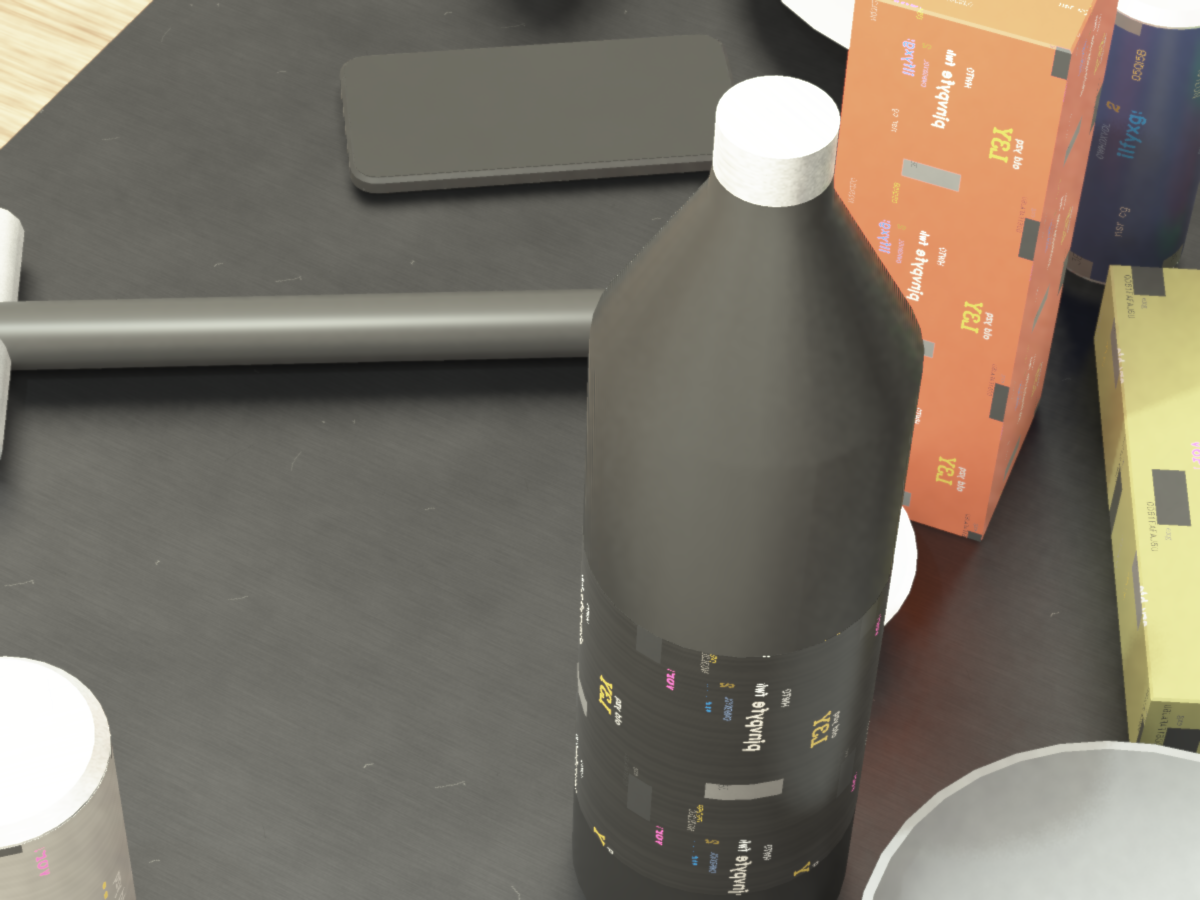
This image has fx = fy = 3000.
<question>closer to camera: the spot at (60, 846) or the phone at (533, 112)?
(a) the spot at (60, 846)
(b) the phone at (533, 112)</question>
<answer>a</answer>
<question>What's the distance from my viewpoint to the bottle at (739, 524)?
(a) 1583 millimetres
(b) 6593 millimetres
(c) 776 millimetres
(d) 3231 millimetres</question>
<answer>c</answer>
<question>Depth to the spot at (249, 337), please.
(a) 10840 millimetres
(b) 5025 millimetres
(c) 1080 millimetres
(d) 2330 millimetres</question>
<answer>c</answer>
